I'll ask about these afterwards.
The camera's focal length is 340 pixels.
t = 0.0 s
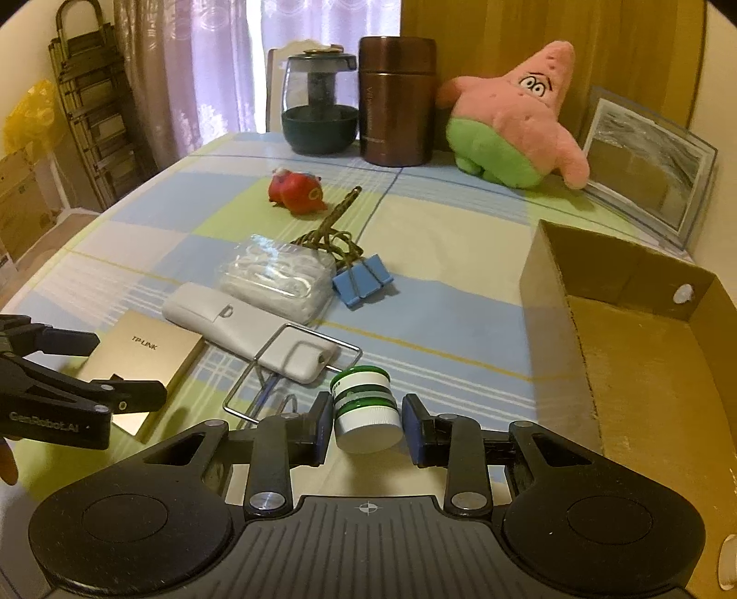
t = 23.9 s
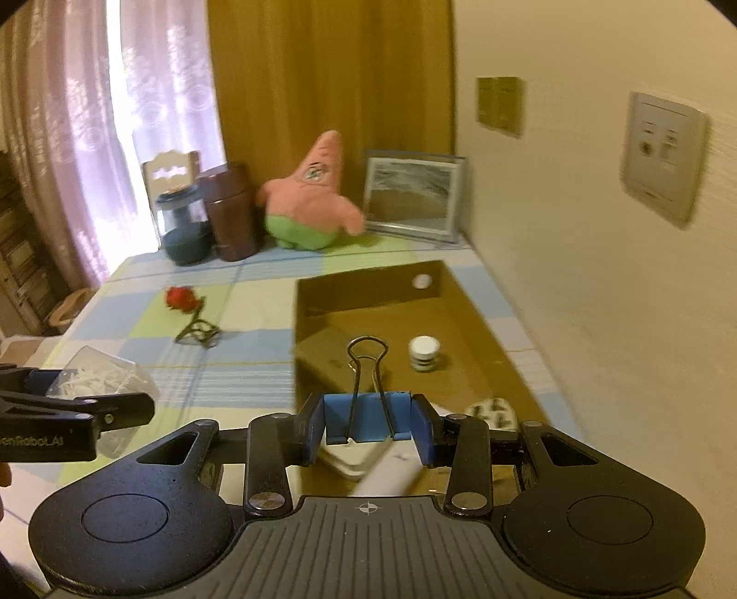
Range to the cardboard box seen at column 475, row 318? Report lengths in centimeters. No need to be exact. 40
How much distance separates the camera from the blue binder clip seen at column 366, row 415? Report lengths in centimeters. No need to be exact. 12
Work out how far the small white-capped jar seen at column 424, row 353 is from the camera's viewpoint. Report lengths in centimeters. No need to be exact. 39
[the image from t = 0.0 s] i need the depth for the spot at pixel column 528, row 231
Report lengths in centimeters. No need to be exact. 34
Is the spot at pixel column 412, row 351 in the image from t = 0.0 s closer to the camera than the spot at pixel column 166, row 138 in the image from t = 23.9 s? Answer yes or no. Yes.
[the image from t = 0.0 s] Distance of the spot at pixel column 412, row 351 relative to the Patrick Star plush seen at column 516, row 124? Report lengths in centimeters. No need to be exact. 32
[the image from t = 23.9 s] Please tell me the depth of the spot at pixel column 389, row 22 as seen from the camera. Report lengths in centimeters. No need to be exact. 50
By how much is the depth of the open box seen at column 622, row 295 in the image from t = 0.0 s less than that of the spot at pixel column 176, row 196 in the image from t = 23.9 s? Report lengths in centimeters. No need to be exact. 36
